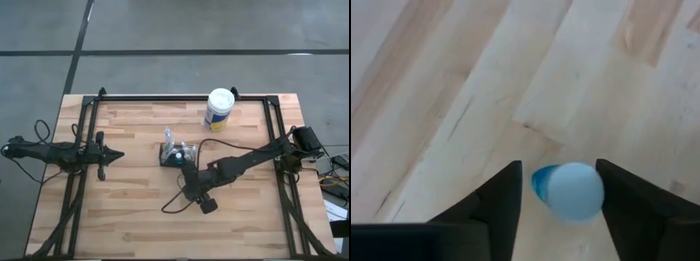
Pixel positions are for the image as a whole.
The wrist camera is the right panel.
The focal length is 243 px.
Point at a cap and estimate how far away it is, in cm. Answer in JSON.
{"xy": [575, 192], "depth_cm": 8.9}
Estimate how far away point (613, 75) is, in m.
0.194
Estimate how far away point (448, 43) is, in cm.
19.3
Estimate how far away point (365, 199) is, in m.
0.169
